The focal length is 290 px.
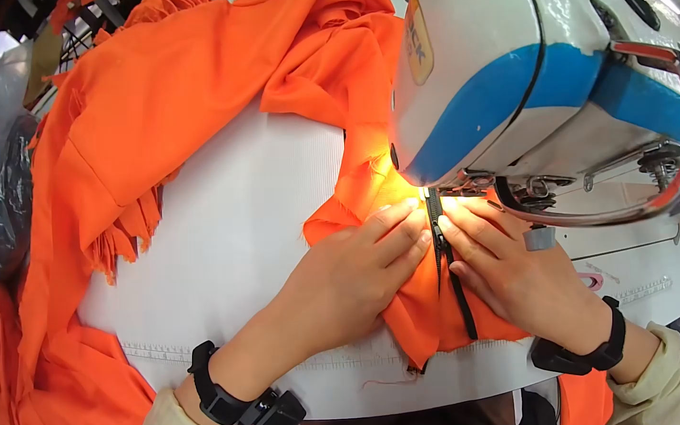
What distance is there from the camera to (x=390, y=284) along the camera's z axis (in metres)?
0.194

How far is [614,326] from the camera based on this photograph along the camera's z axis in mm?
142

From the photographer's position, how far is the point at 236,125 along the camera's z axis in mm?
289

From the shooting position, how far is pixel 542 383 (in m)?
0.427

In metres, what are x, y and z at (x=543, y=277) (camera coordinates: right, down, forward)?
(0.143, 0.044, 0.168)

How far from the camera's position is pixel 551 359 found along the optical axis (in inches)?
7.25

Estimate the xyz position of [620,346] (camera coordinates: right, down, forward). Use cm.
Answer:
(22.2, 10.5, 13.5)

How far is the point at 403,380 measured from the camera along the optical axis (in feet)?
0.752

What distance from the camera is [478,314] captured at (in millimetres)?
220

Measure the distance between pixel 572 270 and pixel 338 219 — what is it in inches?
7.61

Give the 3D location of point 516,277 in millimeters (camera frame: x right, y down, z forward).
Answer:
(125, 45, 179)

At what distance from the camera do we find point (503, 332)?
0.205m

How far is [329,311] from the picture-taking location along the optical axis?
0.189 metres
